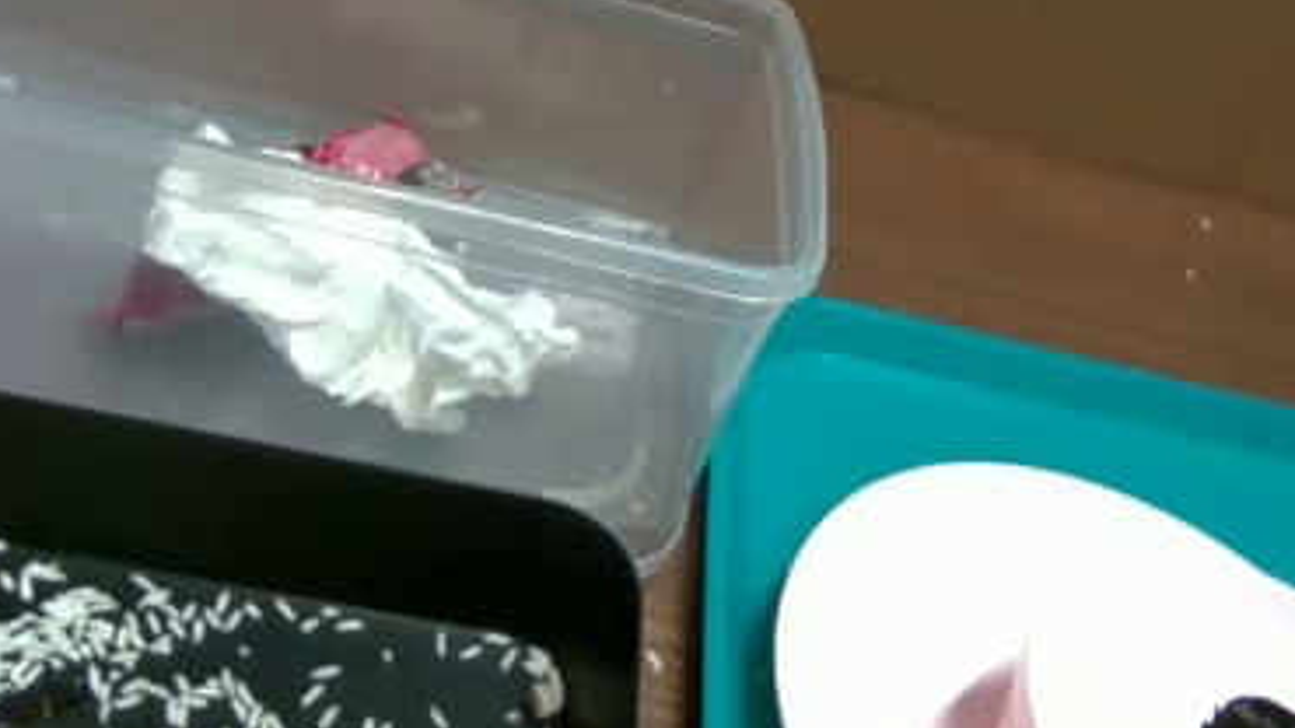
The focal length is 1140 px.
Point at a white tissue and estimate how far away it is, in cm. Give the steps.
Pixel: (411, 341)
Edge pixels: (154, 201), (526, 387)
Span in the image = √((526 − 154)² + (387 − 201)²) = 416 px
Physical span ≈ 9.3 cm
Depth = focal length × physical span ÷ span in the image = 1140 × 9.3 ÷ 416 = 25.5 cm
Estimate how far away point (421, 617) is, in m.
0.28
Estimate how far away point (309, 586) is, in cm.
27.6
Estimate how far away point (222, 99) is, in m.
0.42
